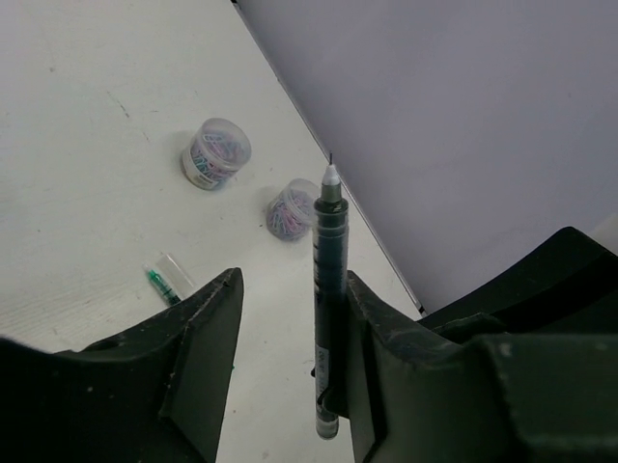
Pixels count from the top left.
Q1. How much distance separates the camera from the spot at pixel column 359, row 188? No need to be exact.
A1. 64 centimeters.

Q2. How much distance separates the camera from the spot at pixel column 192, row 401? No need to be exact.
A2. 9 centimeters.

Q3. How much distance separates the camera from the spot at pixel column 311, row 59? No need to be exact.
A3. 61 centimeters.

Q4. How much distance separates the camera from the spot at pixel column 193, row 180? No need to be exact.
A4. 40 centimeters.

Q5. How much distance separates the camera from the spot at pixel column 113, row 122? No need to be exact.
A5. 38 centimeters.

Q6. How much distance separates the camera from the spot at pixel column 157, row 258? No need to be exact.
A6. 35 centimeters.

